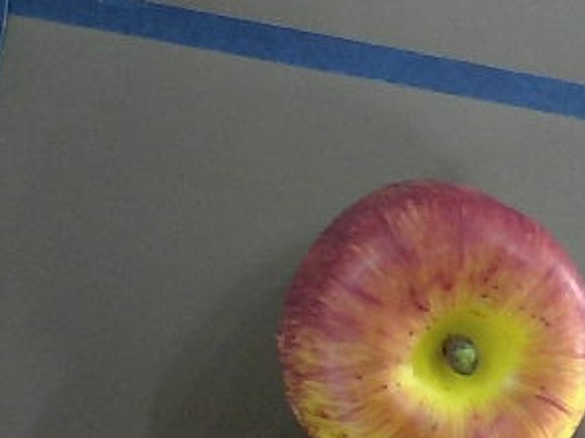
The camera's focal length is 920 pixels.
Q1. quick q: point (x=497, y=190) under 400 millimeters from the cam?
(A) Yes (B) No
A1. A

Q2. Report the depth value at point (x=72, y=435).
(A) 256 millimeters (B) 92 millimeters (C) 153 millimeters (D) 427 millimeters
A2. A

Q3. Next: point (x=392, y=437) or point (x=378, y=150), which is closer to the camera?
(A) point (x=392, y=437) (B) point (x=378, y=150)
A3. A

